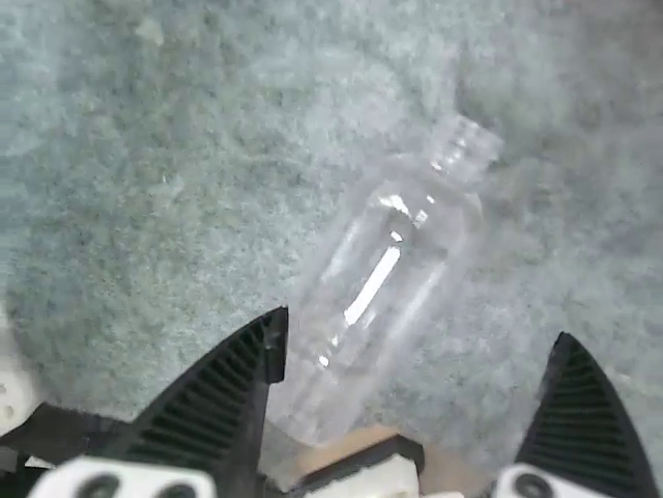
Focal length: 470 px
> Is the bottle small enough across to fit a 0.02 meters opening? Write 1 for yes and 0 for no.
0
